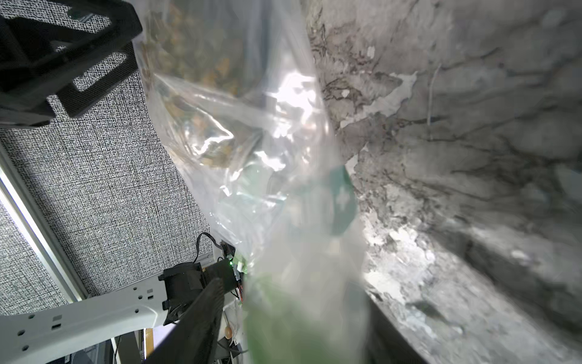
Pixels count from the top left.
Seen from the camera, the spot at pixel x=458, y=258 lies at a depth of 3.6 in.
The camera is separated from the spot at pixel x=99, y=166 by 20.1 in.
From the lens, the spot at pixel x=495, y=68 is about 2.8 in away.
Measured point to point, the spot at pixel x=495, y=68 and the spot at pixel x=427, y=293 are 3.9 in apart.
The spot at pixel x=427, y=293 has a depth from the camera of 4.2 in.
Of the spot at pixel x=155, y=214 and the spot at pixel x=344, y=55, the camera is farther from the spot at pixel x=155, y=214.
